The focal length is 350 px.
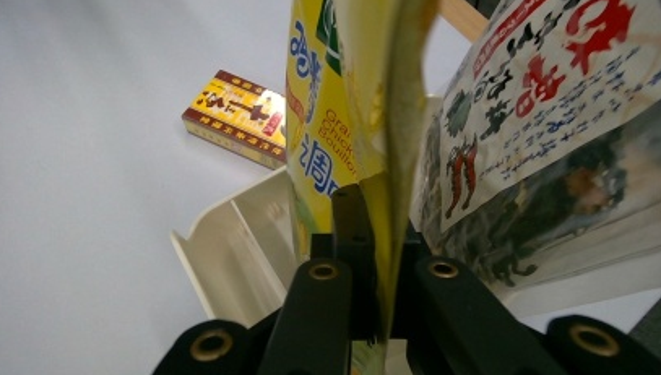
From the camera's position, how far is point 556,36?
0.141 metres

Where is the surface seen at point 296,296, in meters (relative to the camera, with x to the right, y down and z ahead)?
(-0.006, 0.020, 0.064)

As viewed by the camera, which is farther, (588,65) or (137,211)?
(137,211)

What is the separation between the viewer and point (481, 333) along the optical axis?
54 millimetres

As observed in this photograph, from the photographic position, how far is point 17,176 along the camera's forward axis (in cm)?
27.4

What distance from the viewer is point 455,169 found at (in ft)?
0.635

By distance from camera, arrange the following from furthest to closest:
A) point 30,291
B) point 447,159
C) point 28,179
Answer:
point 28,179 > point 30,291 > point 447,159

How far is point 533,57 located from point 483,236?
80 millimetres

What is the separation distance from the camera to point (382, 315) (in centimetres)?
7.9

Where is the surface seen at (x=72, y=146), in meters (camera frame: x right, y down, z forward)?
(-0.212, -0.033, 0.290)

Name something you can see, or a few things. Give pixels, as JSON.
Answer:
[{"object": "pouch", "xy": [346, 116]}]

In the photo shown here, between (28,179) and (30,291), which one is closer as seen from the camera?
(30,291)

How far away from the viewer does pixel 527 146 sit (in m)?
0.139

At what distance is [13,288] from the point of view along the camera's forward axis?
238mm

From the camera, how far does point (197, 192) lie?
0.926 ft

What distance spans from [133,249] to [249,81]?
0.536 ft

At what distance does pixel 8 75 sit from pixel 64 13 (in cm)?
8.7

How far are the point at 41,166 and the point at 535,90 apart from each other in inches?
13.46
